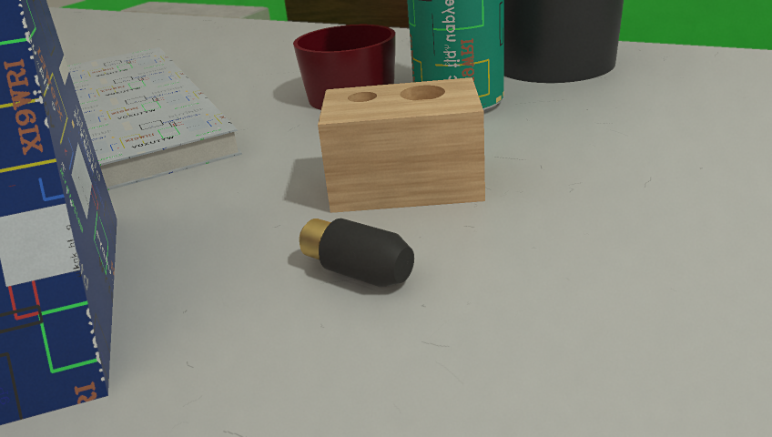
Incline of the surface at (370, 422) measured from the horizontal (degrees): 0 degrees
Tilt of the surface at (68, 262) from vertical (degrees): 34 degrees
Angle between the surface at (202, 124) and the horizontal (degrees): 0 degrees
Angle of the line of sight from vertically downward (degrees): 61 degrees
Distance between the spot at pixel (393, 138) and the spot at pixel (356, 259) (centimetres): 7 cm
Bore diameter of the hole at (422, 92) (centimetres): 2 cm
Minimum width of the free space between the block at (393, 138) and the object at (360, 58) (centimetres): 8 cm
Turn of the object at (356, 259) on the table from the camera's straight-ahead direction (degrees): 53 degrees
